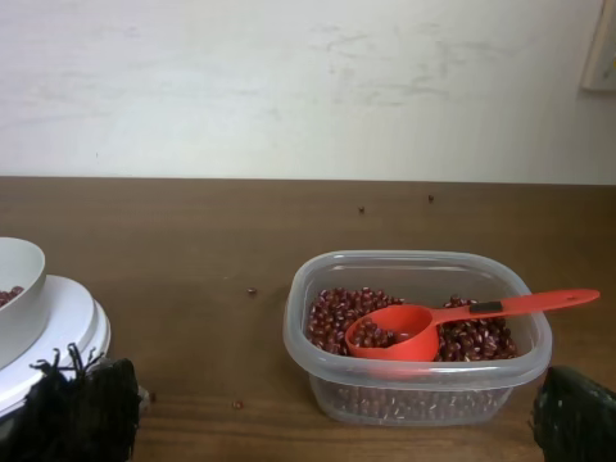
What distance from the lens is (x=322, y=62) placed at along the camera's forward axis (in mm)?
543

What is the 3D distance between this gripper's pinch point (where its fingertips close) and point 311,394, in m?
0.215

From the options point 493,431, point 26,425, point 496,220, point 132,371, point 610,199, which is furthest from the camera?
point 610,199

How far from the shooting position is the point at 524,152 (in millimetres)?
579

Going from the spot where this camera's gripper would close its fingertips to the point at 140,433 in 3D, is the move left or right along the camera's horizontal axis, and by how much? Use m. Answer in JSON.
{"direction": "left", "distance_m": 0.114}

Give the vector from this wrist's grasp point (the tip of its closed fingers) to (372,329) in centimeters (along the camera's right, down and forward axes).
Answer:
(3.5, 3.0, 17.8)

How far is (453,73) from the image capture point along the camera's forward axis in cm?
53.5

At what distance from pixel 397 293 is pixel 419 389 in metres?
0.108

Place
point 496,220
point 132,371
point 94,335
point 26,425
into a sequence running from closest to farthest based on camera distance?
1. point 26,425
2. point 132,371
3. point 94,335
4. point 496,220

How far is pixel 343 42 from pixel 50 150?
0.449 metres

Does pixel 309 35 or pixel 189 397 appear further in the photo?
pixel 309 35

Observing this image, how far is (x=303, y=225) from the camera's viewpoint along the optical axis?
0.506m

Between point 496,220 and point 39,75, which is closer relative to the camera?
point 496,220

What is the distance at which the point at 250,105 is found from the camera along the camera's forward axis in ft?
1.900

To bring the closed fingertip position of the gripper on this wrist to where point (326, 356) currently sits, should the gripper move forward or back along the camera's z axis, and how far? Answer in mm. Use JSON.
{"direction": "forward", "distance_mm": 136}

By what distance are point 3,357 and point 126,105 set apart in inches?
16.27

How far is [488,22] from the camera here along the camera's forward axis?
1.645 feet

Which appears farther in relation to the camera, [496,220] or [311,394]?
[496,220]

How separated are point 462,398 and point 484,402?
0.017m

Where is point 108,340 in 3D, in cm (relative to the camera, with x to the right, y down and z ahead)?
(-15.3, 8.5, 33.3)

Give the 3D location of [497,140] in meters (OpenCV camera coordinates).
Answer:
(0.271, -0.130, 0.574)

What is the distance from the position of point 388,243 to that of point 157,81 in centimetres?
37.7

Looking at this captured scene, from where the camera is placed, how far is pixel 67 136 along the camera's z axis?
2.038ft

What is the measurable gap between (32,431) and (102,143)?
63.0 cm

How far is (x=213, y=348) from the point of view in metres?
0.335

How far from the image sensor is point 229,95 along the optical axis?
575mm

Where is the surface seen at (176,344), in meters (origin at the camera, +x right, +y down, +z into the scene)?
(-0.103, 0.090, 0.340)
